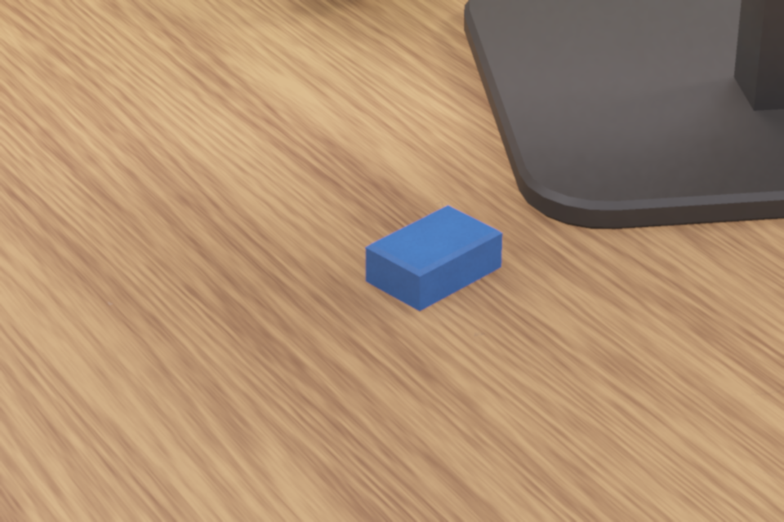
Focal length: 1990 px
The range offset of the surface at (590,215) beyond the surface at (118,456) is 9 cm.
The range offset of the surface at (244,90) beyond the surface at (95,381) is 15 cm.
The range offset of the surface at (522,2) beyond the surface at (566,220) is 12 cm.
The block @ (433,257) lies at roughly 57 cm from the camera.
The estimated depth of the surface at (698,190) from the camera is 61 cm.
Between the surface at (244,90) and the block @ (433,257), the distance is 15 cm.
